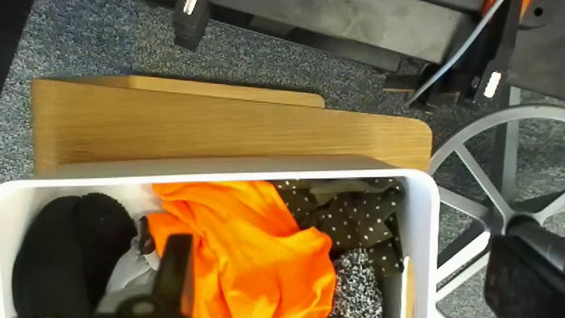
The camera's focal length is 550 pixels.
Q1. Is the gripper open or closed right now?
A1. It looks open, with dark finger-like parts set apart at the bottom and right of the view.

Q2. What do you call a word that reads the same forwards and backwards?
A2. A palindrome

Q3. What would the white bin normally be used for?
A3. Storing or carrying things

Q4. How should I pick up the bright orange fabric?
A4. Pinch a raised fold and lift slowly so it doesn't drag the other fabrics out with it.

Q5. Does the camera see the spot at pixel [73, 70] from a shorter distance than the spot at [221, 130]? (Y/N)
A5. N.

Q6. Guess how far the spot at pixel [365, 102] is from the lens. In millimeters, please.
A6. Approx. 1318 mm.

